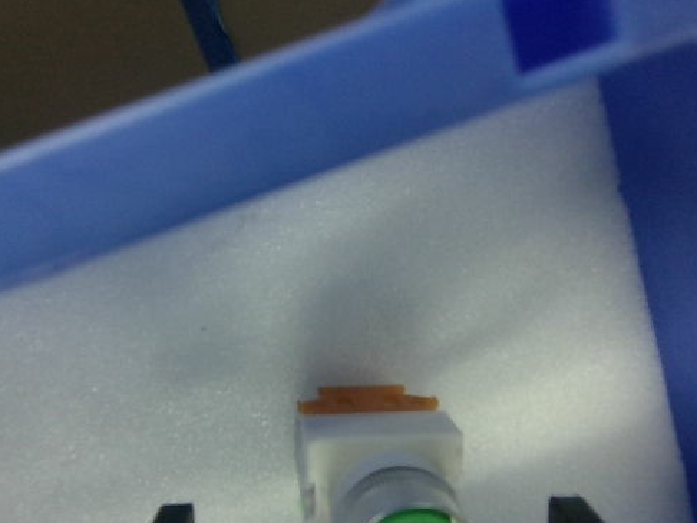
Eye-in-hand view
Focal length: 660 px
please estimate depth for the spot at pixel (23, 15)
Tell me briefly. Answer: Approximately 0.181 meters.
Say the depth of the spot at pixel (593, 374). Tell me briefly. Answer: 0.216 meters or so.
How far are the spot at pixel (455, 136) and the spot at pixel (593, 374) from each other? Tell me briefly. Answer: Around 0.089 meters.
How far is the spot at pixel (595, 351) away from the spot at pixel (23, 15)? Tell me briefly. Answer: They're about 0.197 meters apart.
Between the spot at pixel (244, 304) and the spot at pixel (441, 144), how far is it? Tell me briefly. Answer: Estimated: 0.075 meters.
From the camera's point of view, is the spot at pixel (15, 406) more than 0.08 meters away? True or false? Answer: True.
